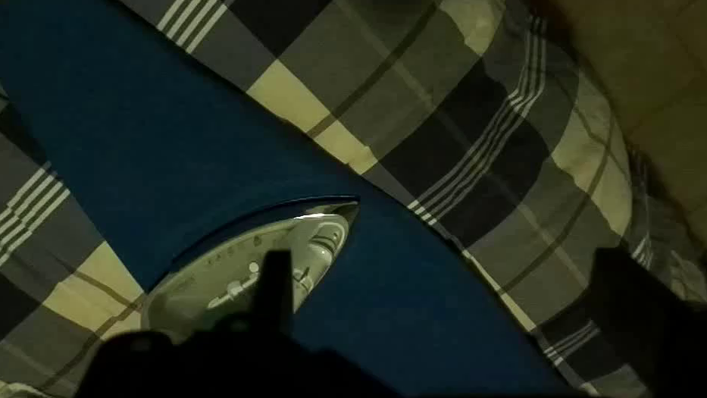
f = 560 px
- In this photo, does pixel 61,204 lie less than 28 inches from the point the shot was taken from?
(a) Yes
(b) No
- a
- For this image, determine the depth of the iron near 230,264.
(a) 37.5 inches
(b) 21.6 inches
- b
- Estimate the distance from the camera to pixel 309,192.
(a) 47.1 inches
(b) 22.3 inches
- b
- What is the depth value of pixel 417,160?
(a) 40.4 inches
(b) 22.6 inches
- b
- Give me the depth of pixel 163,54.
(a) 12.6 inches
(b) 19.6 inches
- b
- Find the depth of pixel 20,102.
(a) 76.4 inches
(b) 148.7 inches
(c) 39.3 inches
(d) 20.2 inches
- d
